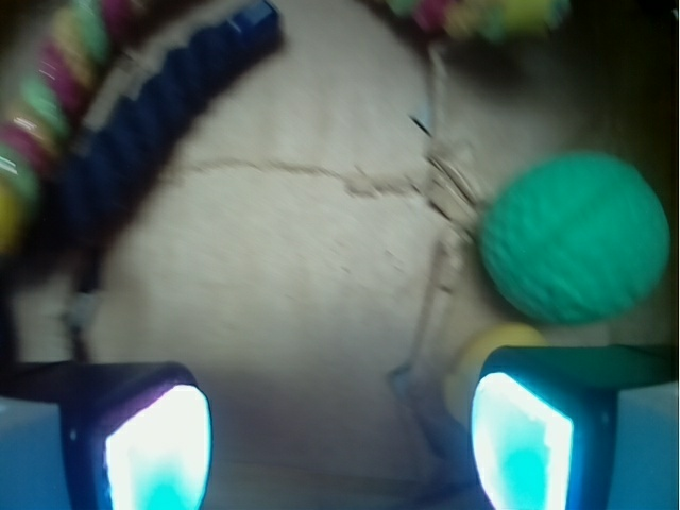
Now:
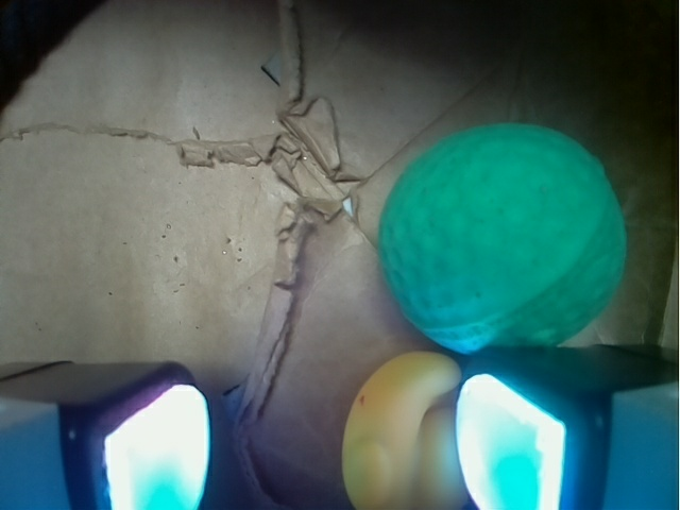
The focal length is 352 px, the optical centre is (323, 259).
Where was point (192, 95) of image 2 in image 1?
[355, 138]
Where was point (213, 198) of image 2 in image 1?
[374, 221]
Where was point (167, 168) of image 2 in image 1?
[337, 196]
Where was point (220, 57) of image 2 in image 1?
[376, 108]
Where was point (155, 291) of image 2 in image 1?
[328, 297]
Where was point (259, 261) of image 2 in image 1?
[414, 274]
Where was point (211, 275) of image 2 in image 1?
[374, 285]
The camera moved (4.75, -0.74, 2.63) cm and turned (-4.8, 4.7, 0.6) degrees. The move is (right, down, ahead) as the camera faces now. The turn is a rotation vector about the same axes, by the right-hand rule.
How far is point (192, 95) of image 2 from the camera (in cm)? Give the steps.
Match in image 1: (355, 138)
Lens distortion: small
Corrected for the turn = (355, 138) rotated by (4.8, -4.7, -0.6) degrees = (325, 104)
Shift in x = 325 - 192 = 133 px
Pixels from centre = 325 - 323 = 2 px
Depth = (focal length · move right - pixels from centre · move ahead) / shift = (352 · 4.75 - 2 · 2.63) / 133 = (1672 - 5.26) / 133 = 1666.74 / 133 = 12.5 cm
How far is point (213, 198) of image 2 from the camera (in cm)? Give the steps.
Match in image 1: (374, 221)
Lens distortion: small
Corrected for the turn = (374, 221) rotated by (4.8, -4.7, -0.6) degrees = (345, 191)
Shift in x = 345 - 213 = 132 px
Pixels from centre = 345 - 323 = 22 px
Depth = (focal length · move right - pixels from centre · move ahead) / shift = (352 · 4.75 - 22 · 2.63) / 132 = (1672 - 57.86) / 132 = 1614.14 / 132 = 12.2 cm
